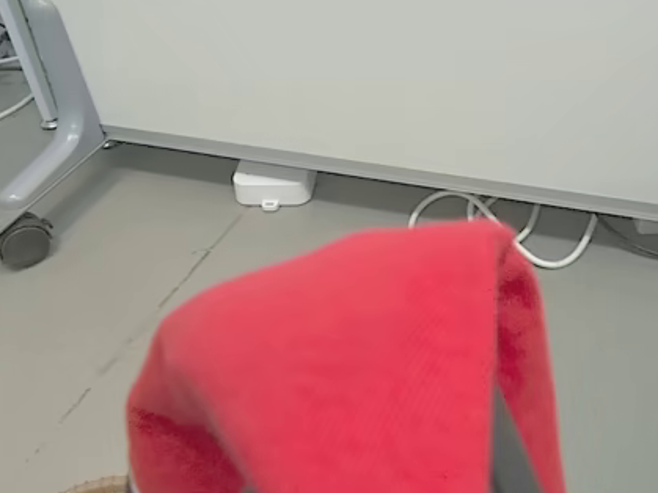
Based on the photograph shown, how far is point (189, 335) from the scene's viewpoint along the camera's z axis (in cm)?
8.7

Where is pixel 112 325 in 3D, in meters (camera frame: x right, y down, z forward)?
(-0.219, 0.080, 0.803)

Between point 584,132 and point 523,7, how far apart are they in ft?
0.44

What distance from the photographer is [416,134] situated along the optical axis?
2.554ft

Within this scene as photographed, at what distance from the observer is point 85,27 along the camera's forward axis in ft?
2.86

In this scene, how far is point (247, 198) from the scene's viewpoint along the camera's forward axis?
92.3 cm

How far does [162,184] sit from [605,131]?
1.800ft

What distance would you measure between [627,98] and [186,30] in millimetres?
450

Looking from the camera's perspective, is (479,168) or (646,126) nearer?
(646,126)

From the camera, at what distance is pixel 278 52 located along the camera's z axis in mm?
783

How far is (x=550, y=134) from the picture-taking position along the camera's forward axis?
0.71m

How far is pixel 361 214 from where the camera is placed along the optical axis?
0.88 meters

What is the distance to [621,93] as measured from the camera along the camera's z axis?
0.66 meters

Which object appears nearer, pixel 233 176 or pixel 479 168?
pixel 479 168

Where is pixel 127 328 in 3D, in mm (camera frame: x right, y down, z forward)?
(-201, 83, 796)

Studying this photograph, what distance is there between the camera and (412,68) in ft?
2.39

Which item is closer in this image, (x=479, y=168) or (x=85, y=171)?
(x=479, y=168)

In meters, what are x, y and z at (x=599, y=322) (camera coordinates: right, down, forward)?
(0.259, 0.073, 0.716)

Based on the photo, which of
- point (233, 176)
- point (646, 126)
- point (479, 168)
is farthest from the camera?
point (233, 176)

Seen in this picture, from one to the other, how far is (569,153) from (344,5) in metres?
0.25

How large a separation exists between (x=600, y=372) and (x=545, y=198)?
188mm

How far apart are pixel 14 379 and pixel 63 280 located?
0.14 meters

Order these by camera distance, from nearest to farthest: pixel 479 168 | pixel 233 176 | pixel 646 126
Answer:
pixel 646 126, pixel 479 168, pixel 233 176
